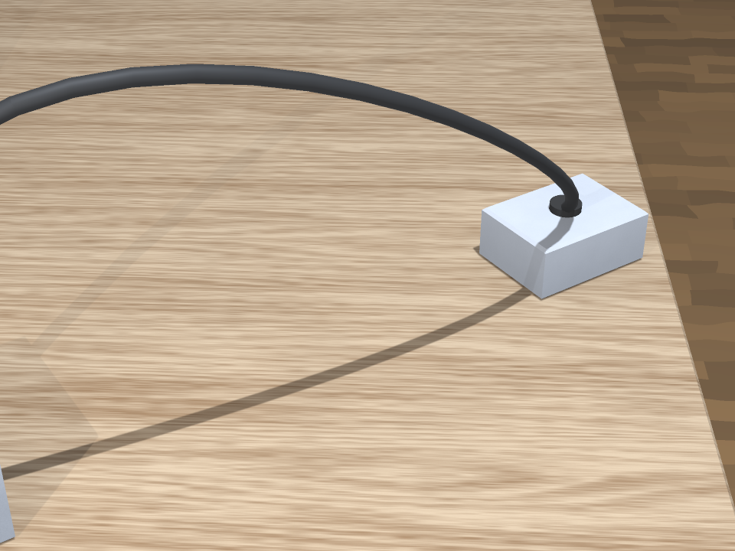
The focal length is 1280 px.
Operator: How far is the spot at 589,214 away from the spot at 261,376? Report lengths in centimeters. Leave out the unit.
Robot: 24.1
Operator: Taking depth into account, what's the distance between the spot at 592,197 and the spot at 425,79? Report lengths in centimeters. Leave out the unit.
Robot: 28.4
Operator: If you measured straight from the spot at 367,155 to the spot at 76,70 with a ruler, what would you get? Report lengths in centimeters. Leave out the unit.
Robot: 29.6
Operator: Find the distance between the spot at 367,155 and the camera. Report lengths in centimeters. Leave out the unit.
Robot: 97.5
